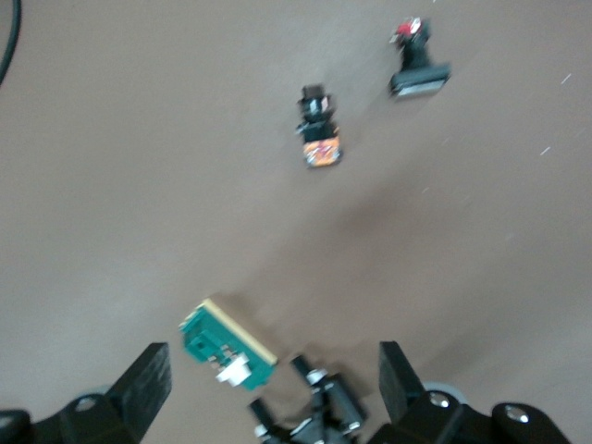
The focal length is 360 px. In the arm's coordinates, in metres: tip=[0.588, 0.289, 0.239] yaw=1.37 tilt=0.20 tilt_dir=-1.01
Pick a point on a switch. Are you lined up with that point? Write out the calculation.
Switch: pixel (227, 347)
Going straight down, the gripper lands at: (317, 223)
Error right in the picture ~ -0.102 m
Error up in the picture ~ -0.144 m
Picture right, in the arm's axes = (cos(yaw), sin(yaw)) = (cos(1.37), sin(1.37)) = (0.199, 0.980)
Picture up, in the arm's axes = (-sin(yaw), cos(yaw)) = (-0.980, 0.199)
Move = error right * picture right + error up * picture up = -0.102 * (0.199, 0.980) + (-0.144) * (-0.980, 0.199) = (0.121, -0.129) m
Target = tip + move = (0.588, 0.289) + (0.121, -0.129) = (0.709, 0.160) m
Length of the move = sqrt(0.121**2 + (-0.129)**2) = 0.177 m
Lined up (within 0.02 m)? 0.177 >= 0.02, so no
